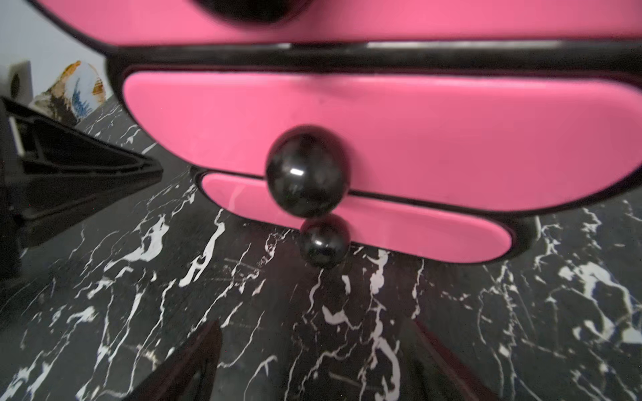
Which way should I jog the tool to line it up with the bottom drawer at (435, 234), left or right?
Right.

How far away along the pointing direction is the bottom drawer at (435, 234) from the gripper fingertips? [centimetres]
3.1 centimetres.

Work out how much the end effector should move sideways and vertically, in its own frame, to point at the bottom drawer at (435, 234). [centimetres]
Right: 6.1 centimetres / up: 2.5 centimetres.

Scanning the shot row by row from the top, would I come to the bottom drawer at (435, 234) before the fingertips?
Yes.

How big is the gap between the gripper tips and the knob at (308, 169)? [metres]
0.065 metres.

